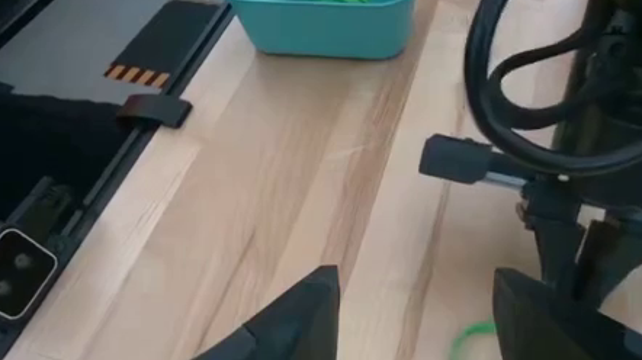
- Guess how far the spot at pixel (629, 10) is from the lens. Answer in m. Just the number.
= 0.16
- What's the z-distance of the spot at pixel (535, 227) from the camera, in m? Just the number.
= 0.22
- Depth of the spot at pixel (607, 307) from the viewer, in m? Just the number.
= 0.24
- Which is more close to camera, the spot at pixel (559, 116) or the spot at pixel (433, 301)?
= spot at pixel (559, 116)
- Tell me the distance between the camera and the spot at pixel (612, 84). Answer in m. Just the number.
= 0.18
